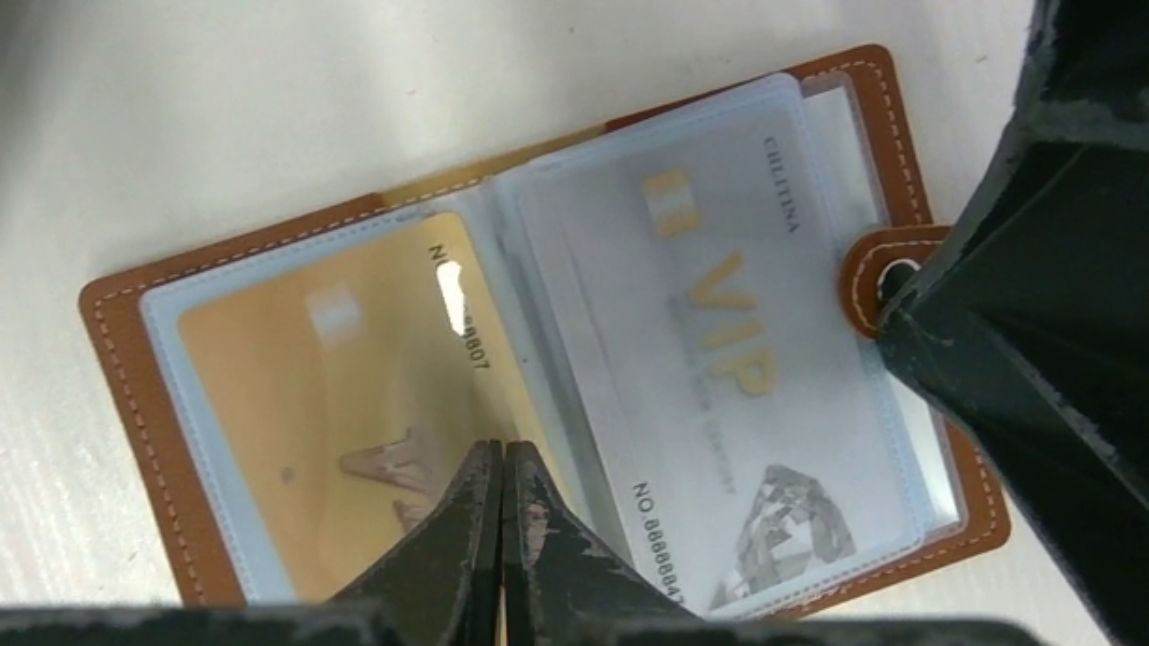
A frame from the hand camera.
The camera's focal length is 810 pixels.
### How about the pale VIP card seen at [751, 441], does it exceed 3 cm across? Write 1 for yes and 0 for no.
1

